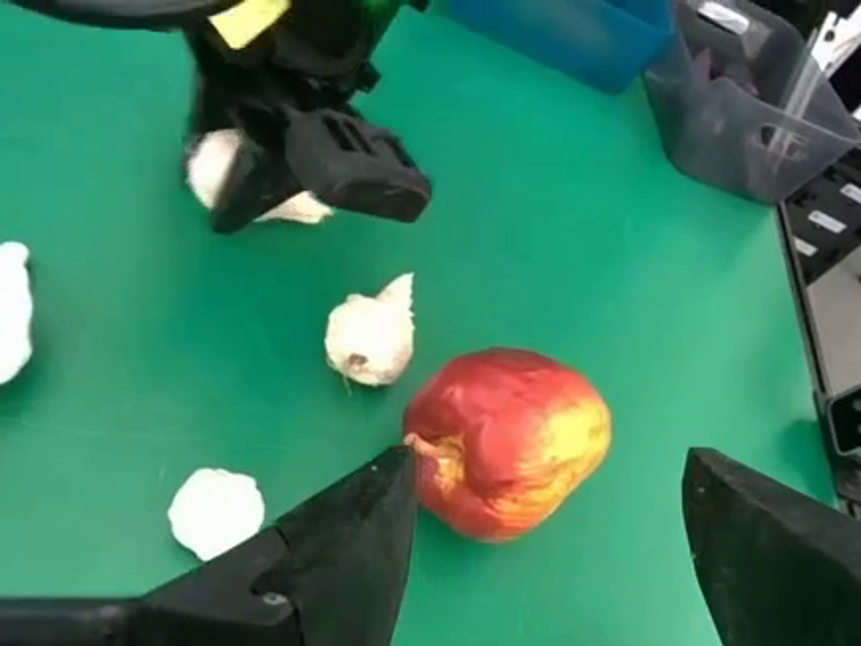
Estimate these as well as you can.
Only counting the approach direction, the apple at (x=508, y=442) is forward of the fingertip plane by 11 cm.
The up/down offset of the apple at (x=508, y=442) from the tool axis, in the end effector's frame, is 5 cm down.
